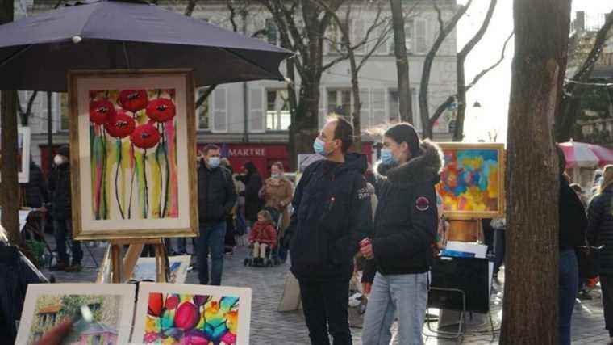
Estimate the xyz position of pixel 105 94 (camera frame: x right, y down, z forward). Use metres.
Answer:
(-1.24, -0.48, 5.77)

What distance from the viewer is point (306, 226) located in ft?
21.0

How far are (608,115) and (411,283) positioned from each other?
43.8m

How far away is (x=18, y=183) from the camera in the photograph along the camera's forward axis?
12977 millimetres

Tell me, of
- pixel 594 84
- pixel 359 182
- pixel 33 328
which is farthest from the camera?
pixel 594 84

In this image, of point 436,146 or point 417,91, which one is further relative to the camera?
point 417,91

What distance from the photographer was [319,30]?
77.6ft

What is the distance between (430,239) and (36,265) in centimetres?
928

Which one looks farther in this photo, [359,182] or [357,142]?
[357,142]

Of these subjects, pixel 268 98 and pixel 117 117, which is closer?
pixel 117 117

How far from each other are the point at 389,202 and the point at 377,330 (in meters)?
0.85

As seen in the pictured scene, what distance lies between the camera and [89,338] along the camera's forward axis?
5.19 m

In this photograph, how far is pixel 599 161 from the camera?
905 inches

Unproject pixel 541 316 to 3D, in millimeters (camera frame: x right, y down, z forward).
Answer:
(1712, 1045, 6828)

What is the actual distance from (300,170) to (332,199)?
8402mm

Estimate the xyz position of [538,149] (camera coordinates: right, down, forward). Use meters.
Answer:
(1.65, -0.16, 6.68)

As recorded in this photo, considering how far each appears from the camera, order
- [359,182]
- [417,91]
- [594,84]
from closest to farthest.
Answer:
1. [359,182]
2. [594,84]
3. [417,91]

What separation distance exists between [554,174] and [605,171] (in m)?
3.31

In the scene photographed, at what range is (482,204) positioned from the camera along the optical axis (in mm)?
12070

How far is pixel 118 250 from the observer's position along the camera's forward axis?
19.5 feet

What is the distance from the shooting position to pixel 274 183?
17.7 m

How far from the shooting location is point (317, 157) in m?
9.58

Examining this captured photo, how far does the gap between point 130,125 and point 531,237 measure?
296 centimetres
